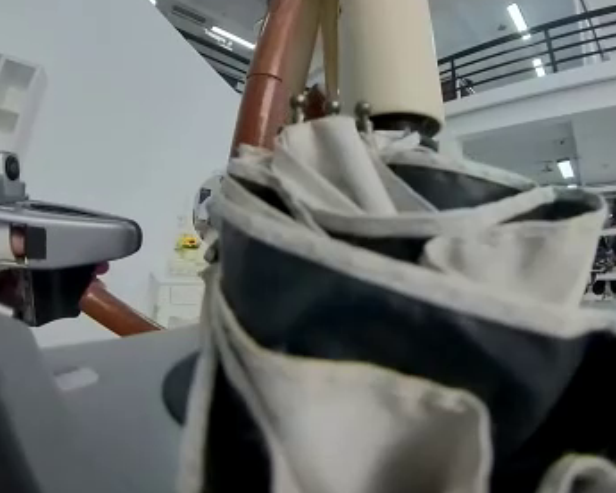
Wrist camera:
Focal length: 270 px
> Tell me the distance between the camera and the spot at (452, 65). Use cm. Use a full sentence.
The depth of the spot at (452, 65) is 280 cm.
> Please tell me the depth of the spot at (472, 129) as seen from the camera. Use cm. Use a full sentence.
Looking through the camera, the spot at (472, 129) is about 250 cm away.
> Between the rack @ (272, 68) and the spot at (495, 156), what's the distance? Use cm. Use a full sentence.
Measured in 3D, the distance from the rack @ (272, 68) to the spot at (495, 156) is 397 cm.
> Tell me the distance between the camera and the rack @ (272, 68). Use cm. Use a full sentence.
Along the camera's viewing axis, the rack @ (272, 68) is 18 cm out.
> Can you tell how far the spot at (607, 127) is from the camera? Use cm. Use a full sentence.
The camera sees the spot at (607, 127) at a depth of 147 cm.
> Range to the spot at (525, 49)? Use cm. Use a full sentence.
The distance from the camera to the spot at (525, 49) is 193 cm.
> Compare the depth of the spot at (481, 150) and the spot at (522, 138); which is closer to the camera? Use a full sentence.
Comparing the spot at (481, 150) with the spot at (522, 138), the nearer to the camera is the spot at (522, 138).
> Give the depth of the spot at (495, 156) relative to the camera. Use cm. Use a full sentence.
From the lens, the spot at (495, 156) is about 299 cm away.
